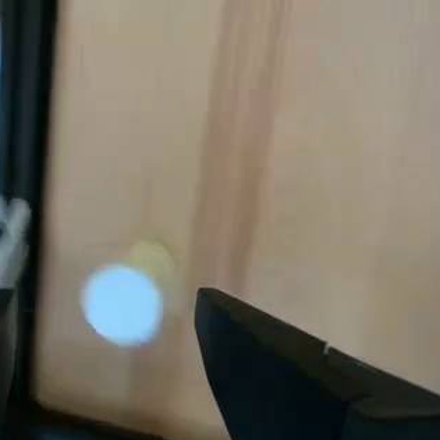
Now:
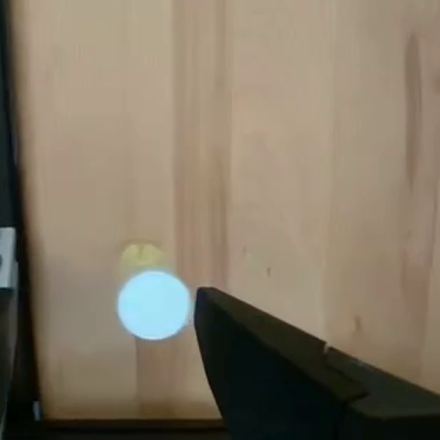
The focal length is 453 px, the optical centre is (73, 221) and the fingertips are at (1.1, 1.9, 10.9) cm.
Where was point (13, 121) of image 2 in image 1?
[47, 90]
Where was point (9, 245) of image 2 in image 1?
[18, 217]
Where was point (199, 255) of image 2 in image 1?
[215, 259]
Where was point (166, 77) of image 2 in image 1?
[206, 68]
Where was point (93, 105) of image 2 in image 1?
[125, 89]
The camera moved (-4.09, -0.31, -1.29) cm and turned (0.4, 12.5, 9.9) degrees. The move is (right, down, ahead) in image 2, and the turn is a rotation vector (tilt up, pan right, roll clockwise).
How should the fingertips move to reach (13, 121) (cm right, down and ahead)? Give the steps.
Same point in image 1: (47, 90)
Lens distortion: small
Corrected for the turn = (47, 90) rotated by (-0.4, -12.5, -9.9) degrees = (-78, 103)
Disparity in x = -78 − 13 = -91 px
Pixels from centre = -78 − 73 = -151 px
Depth = (focal length × move right − pixels from centre × move ahead) / disparity = (453 × (-4.09) − (-151) × (-1.29)) / (-91) = (-1852.77 − 194.79) / (-91) = -2047.56 / (-91) = 22.5 cm
Right of the camera = (x − centre x) × depth / focal length = (13 − 73) × 22.5 / 453 = -3.0 cm
Down from the camera = (y − centre y) × depth / focal length = (121 − 221) × 22.5 / 453 = -5.0 cm
Offset = (right, down, depth) − fingertips = (-3.0, -5.0, 22.5) − (1.1, 1.9, 10.9) = (-4.1, -6.9, 11.6) cm
Would closing now pinch that exact spot? no
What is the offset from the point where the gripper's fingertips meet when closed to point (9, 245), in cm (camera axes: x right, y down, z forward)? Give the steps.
Same point in image 1: (18, 217)
Lens distortion: small
Corrected for the turn = (18, 217) rotated by (-0.4, -12.5, -9.9) degrees = (-86, 239)
Disparity in x = -86 − 9 = -95 px
Pixels from centre = -86 − 73 = -159 px
Depth = (focal length × move right − pixels from centre × move ahead) / disparity = (453 × (-4.09) − (-159) × (-1.29)) / (-95) = (-1852.77 − 205.11) / (-95) = -2057.88 / (-95) = 21.7 cm
Right of the camera = (x − centre x) × depth / focal length = (9 − 73) × 21.7 / 453 = -3.1 cm
Down from the camera = (y − centre y) × depth / focal length = (245 − 221) × 21.7 / 453 = 1.1 cm
Offset = (right, down, depth) − fingertips = (-3.1, 1.1, 21.7) − (1.1, 1.9, 10.9) = (-4.2, -0.8, 10.8) cm
Would closing now pinch that exact spot? no
